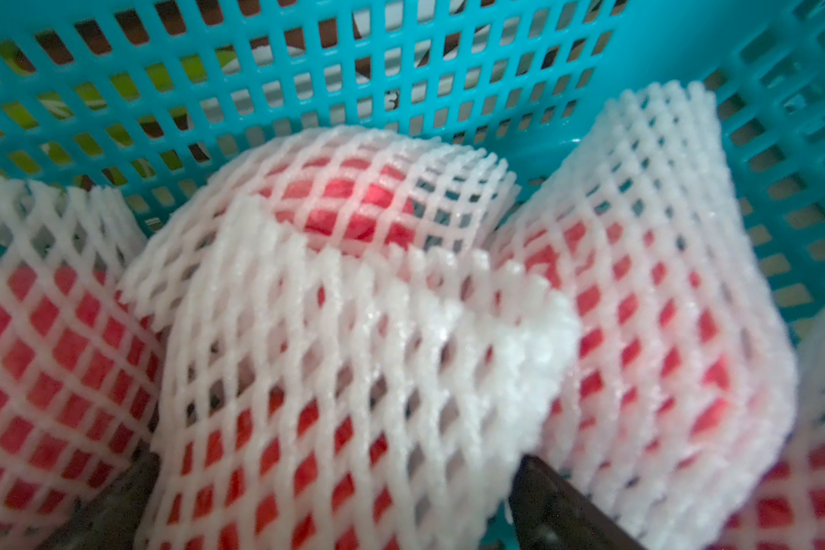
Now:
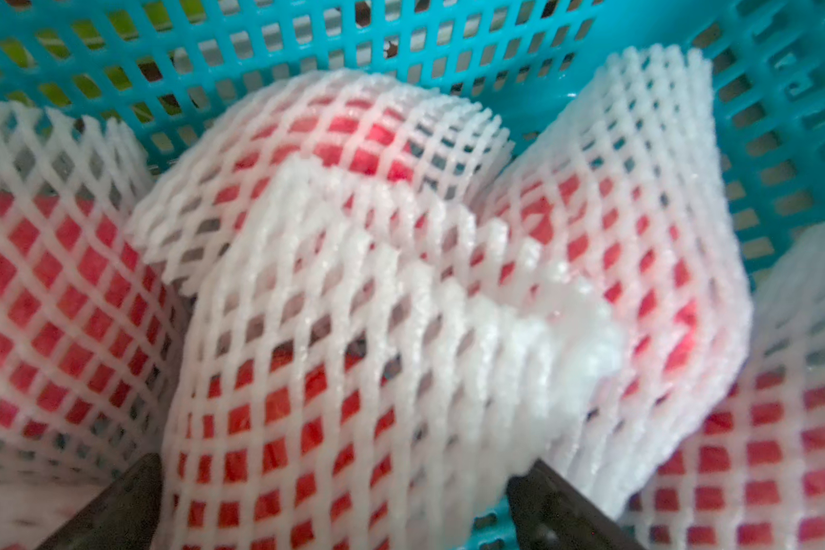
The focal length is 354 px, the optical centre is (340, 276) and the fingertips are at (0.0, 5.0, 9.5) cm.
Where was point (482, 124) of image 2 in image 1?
[488, 170]
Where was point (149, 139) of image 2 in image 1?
[151, 193]
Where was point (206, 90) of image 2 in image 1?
[207, 145]
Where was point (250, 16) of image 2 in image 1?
[250, 75]
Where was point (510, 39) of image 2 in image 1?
[511, 89]
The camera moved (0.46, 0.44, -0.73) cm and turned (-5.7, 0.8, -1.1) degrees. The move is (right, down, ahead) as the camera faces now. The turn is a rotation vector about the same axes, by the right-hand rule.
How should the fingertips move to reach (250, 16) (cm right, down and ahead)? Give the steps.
Same point in image 1: (250, 75)
Lens distortion: small
Corrected for the turn = (250, 75) rotated by (5.7, -0.8, 1.1) degrees = (243, 23)
Parallax in x = 243 - 250 = -7 px, too small to triangulate
Depth by eye: about 10.6 cm
Right of the camera: about -2.7 cm
Down from the camera: about -7.3 cm
Offset = (right, down, depth) - fingertips = (-2.7, -7.3, 10.6) - (0.0, 5.0, 9.5) = (-2.7, -12.3, 1.1) cm
Would the fingertips close on that exact spot? no
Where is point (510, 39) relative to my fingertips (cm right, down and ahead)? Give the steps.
Same point in image 1: (511, 89)
Lens distortion: small
Corrected for the turn = (511, 89) rotated by (5.7, -0.8, 1.1) degrees = (519, 46)
Parallax in x = 519 - 510 = 9 px, too small to triangulate
Depth by eye: about 13.3 cm
Right of the camera: about 6.4 cm
Down from the camera: about -8.4 cm
Offset = (right, down, depth) - fingertips = (6.4, -8.4, 13.3) - (0.0, 5.0, 9.5) = (6.4, -13.4, 3.8) cm
Would the fingertips close on that exact spot? no
